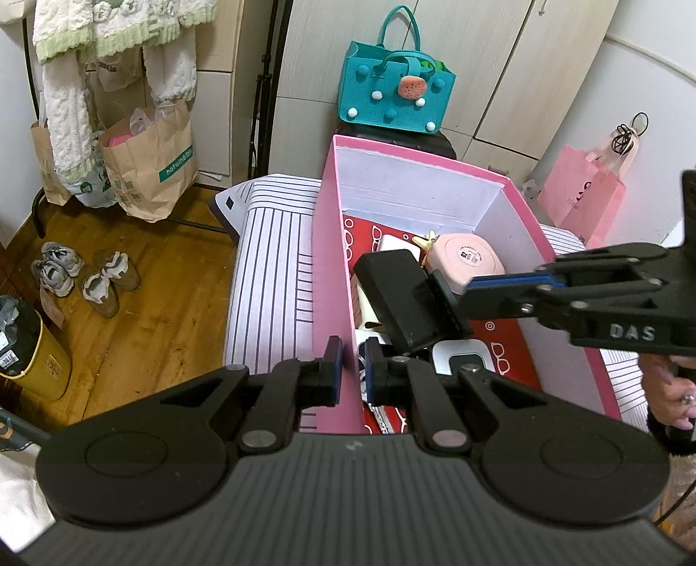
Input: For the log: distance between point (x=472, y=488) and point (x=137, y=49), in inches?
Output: Roughly 50.9 in.
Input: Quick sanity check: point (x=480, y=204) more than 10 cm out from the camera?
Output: Yes.
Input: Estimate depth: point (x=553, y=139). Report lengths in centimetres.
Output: About 109.8 cm.
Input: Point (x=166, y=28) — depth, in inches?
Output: Depth: 23.1 in.
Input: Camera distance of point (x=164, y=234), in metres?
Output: Its depth is about 1.121 m.
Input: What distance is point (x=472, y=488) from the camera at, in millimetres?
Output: The camera is 44 mm from point (x=472, y=488).
